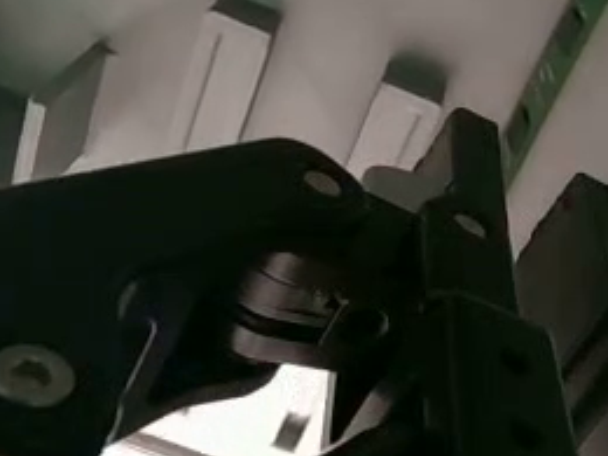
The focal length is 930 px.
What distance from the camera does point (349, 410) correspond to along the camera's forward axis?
4.48 inches

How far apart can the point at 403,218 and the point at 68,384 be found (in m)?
0.056

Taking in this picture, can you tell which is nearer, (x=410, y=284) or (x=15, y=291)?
(x=15, y=291)

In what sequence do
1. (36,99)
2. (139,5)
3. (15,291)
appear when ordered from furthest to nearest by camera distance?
(139,5)
(36,99)
(15,291)

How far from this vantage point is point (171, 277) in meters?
0.095

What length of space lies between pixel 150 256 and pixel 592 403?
6.2cm

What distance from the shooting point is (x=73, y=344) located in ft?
0.264

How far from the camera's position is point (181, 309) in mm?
100

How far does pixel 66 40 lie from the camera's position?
26.3 cm

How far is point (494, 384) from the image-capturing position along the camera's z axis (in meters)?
0.086

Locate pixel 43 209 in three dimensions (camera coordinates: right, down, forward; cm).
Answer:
(-2.5, -0.2, 9.4)

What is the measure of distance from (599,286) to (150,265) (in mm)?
66

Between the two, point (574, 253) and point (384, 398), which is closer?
point (384, 398)

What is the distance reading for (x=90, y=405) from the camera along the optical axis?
2.97 inches

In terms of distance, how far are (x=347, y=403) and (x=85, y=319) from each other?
0.135ft

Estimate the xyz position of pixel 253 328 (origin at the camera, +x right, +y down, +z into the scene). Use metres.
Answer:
(-0.006, 0.012, 0.112)

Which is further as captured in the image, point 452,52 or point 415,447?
point 452,52

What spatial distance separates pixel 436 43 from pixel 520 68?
0.023 m

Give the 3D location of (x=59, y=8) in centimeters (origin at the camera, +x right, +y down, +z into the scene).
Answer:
(-6.3, -5.8, 25.9)

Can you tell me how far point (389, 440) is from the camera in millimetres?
86

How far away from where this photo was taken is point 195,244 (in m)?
0.097

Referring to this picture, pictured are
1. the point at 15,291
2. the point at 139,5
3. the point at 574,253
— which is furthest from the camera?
the point at 139,5
